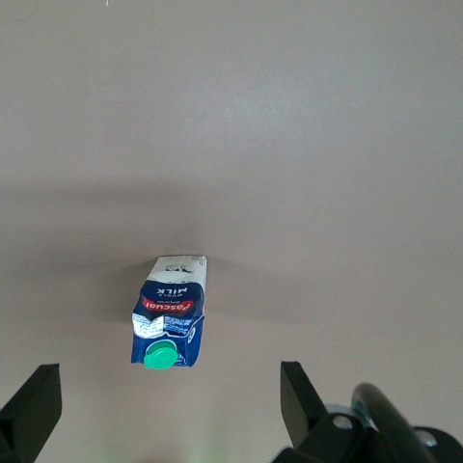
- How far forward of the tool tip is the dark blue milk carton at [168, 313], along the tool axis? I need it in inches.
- 8.7 inches
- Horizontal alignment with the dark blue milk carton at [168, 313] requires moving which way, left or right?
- left
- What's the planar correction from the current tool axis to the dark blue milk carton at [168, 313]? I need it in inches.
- left: 0.6 inches, then down: 2.0 inches
